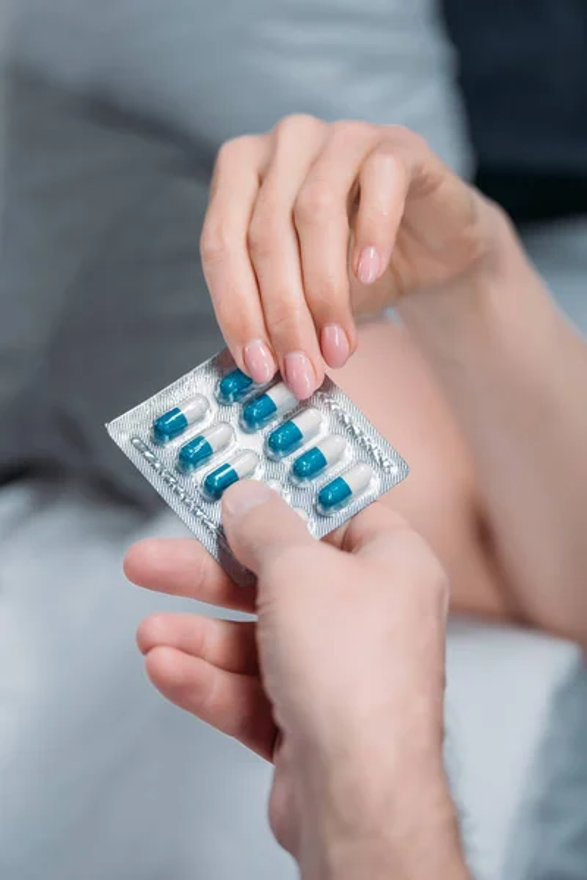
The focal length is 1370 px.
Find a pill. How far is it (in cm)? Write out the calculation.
Location: (179, 418)
Endpoints: (153, 437), (206, 399)
Apparent span = √((206 − 153)² + (437 − 399)²) = 65 px
Physical span ≈ 2.0 cm
Distance from the camera = focal length × physical span ÷ apparent span = 1370 × 2.0 ÷ 65 = 42.2 cm
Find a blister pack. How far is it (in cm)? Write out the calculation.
Location: (259, 448)
Endpoints: (109, 430), (405, 471)
Apparent span = √((405 − 109)² + (471 − 430)²) = 299 px
Physical span ≈ 9.0 cm
Distance from the camera = focal length × physical span ÷ apparent span = 1370 × 9.0 ÷ 299 = 41.2 cm
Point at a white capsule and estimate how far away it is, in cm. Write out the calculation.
Location: (267, 407)
Endpoints: (244, 423), (292, 392)
Apparent span = √((292 − 244)² + (423 − 392)²) = 57 px
Physical span ≈ 1.7 cm
Distance from the camera = focal length × physical span ÷ apparent span = 1370 × 1.7 ÷ 57 = 40.9 cm
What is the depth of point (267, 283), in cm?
40.2
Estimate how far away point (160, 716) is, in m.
0.512
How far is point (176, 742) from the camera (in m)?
0.508
